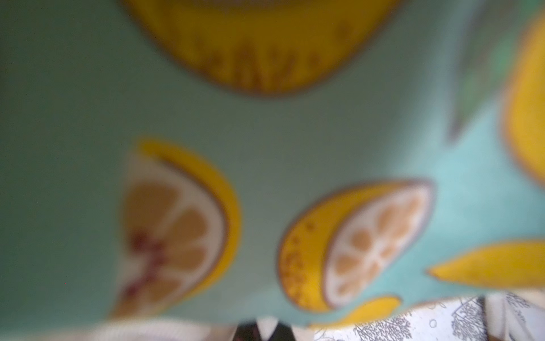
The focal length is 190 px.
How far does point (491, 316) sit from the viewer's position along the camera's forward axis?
140mm

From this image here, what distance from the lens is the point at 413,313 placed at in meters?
0.143

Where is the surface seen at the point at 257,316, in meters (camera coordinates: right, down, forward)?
(-0.004, 0.052, 0.075)

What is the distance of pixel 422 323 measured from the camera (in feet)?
0.466

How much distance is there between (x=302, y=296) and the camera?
0.079 meters

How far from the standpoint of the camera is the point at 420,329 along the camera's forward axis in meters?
0.140

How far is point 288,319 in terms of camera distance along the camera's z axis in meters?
0.080

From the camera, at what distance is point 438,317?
0.468 feet

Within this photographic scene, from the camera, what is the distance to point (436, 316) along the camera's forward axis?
0.143m

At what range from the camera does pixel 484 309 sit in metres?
0.142
